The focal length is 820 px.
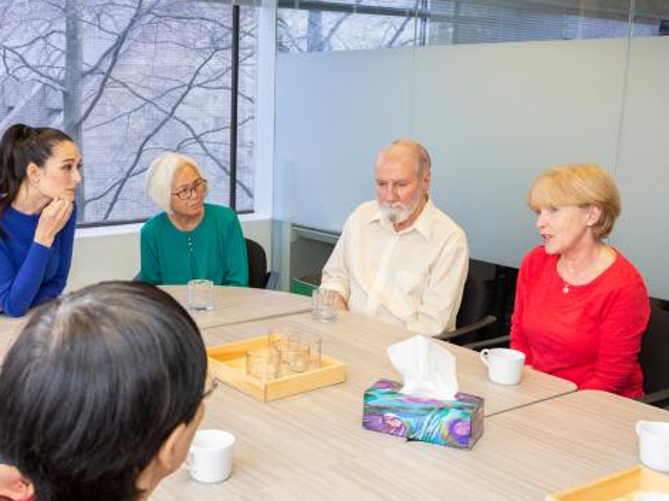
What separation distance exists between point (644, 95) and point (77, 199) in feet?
9.64

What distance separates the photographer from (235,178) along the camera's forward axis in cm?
528

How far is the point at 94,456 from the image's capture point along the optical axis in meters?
0.83

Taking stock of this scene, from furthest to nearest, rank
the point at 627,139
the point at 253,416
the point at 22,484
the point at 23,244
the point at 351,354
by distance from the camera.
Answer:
the point at 627,139, the point at 23,244, the point at 351,354, the point at 253,416, the point at 22,484

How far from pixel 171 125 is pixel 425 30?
161 centimetres

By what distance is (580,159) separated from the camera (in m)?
3.66

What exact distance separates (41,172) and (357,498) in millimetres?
1971

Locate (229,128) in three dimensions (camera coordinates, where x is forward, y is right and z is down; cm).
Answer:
(518, -68, -78)

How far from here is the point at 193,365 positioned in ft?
2.91

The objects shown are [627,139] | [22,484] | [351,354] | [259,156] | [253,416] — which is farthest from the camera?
[259,156]

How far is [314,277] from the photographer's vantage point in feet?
12.8

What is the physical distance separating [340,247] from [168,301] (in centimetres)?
238

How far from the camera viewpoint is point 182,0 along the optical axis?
186 inches

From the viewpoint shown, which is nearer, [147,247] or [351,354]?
[351,354]

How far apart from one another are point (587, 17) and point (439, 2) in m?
0.83

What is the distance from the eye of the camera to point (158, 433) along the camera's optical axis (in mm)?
865

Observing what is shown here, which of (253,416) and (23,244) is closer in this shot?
(253,416)

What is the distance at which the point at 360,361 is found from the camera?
227 centimetres

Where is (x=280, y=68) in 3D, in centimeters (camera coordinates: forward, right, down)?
(513, -34, -115)

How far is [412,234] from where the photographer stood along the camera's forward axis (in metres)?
3.06

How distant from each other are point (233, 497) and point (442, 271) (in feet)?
5.55

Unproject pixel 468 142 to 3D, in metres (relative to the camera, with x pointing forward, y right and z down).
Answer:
(4.11, 0.65, -0.53)

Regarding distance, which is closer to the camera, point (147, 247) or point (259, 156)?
point (147, 247)
